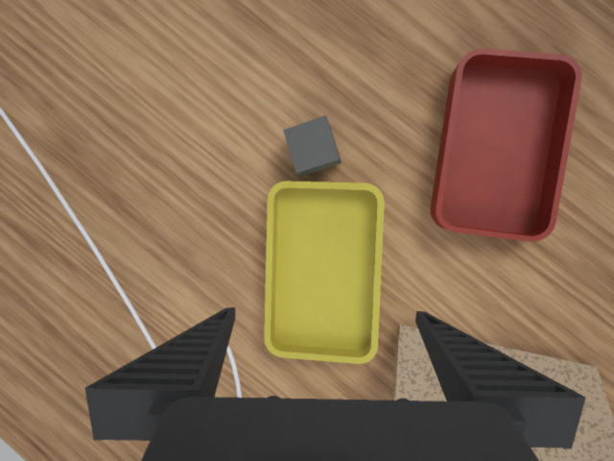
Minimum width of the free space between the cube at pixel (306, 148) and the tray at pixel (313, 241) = 0.6 cm
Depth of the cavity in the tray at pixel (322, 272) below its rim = 1.7 cm
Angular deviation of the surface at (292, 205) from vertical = 90 degrees
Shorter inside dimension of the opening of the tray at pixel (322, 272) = 8.4 cm
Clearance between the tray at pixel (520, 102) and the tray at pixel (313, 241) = 3.9 cm
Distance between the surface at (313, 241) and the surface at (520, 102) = 19.9 cm
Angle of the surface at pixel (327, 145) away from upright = 90 degrees
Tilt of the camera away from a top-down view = 9 degrees
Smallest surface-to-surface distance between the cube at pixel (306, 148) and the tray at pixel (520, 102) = 7.8 cm
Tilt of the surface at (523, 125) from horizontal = 0 degrees
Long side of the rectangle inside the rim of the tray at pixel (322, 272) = 13.7 cm
